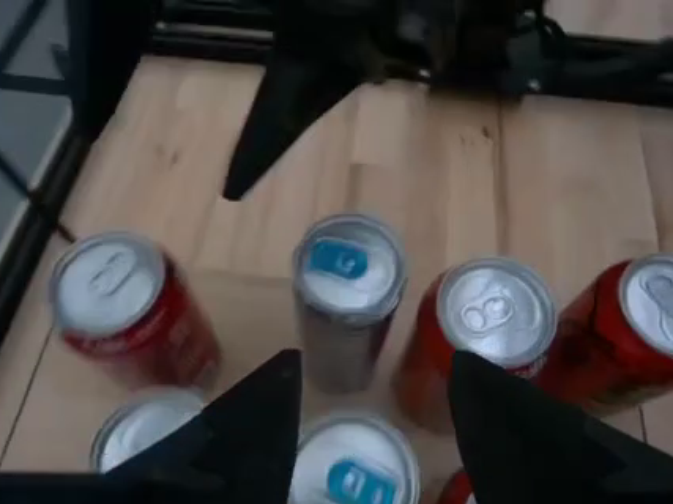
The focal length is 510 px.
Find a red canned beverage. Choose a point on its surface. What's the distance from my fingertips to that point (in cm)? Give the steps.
Where the fingertips would meet: at (380, 377), depth ≈ 11.0 cm
Red canned beverage: at (131, 322), depth ≈ 23.1 cm
Ahead = object depth - fingertip depth = 23.1 - 11.0 = 12.1 cm
Right of the fingertips ≈ -10.2 cm
Down from the fingertips ≈ -0.4 cm
Straight-line distance = sqrt(ahead^2 + right^2 + down^2) = sqrt(12.1^2 + (-10.2)^2 + (-0.4)^2) = 15.8 cm
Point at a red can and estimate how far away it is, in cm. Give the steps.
Pixel: (484, 312)
Edges: (415, 325), (539, 369)
Size in pixels = sqrt((539 - 415)^2 + (369 - 325)^2) = 132 px
Real size ≈ 5.8 cm
Distance = focal length * real size / size in pixels = 510 * 5.8 / 132 = 22.4 cm
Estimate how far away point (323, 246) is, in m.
0.237
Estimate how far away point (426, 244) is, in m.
0.442
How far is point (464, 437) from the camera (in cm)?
9.7
